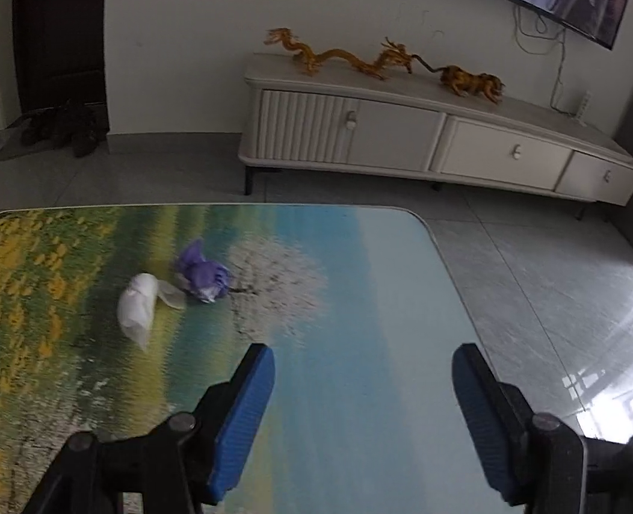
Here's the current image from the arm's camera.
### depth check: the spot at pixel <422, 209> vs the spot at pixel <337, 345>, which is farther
spot at pixel <422, 209>

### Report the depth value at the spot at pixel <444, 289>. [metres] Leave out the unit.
0.351

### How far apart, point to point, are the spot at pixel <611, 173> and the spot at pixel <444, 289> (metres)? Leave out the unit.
1.534

